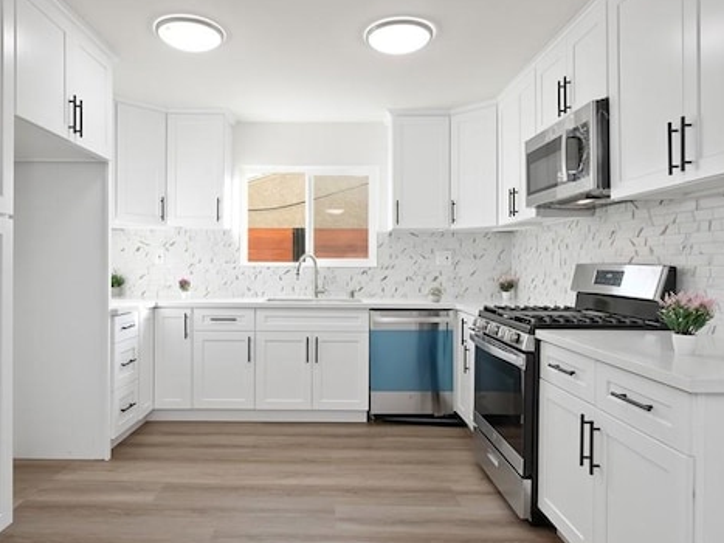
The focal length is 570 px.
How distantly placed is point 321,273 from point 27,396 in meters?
2.40

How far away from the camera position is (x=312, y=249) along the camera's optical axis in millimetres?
4923

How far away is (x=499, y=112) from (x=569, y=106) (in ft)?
3.97

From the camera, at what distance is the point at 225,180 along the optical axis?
4445 mm

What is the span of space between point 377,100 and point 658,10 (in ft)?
7.31

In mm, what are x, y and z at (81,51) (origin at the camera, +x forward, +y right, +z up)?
(2819, -1445, 1130)

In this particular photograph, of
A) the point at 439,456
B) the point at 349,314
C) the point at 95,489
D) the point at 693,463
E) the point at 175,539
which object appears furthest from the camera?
the point at 349,314

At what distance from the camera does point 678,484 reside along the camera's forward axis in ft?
5.39

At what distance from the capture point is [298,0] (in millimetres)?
2584

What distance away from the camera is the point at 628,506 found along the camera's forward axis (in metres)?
1.89

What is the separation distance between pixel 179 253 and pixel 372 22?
269cm

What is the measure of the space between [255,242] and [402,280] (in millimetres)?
1305

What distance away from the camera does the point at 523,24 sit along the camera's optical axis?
2.92 m

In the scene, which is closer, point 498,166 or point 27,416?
point 27,416

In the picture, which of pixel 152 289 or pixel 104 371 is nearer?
pixel 104 371

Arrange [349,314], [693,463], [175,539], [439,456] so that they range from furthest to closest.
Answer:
[349,314] > [439,456] > [175,539] > [693,463]

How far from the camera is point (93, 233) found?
3.25 meters

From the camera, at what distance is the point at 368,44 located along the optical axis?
10.2 feet

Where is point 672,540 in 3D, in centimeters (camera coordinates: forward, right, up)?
(166, 85, -74)

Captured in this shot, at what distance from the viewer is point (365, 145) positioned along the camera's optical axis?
4.89 meters

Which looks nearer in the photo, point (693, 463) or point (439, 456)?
point (693, 463)

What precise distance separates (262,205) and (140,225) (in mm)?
1113

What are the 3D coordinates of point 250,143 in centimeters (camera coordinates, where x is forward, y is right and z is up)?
(481, -96, 110)
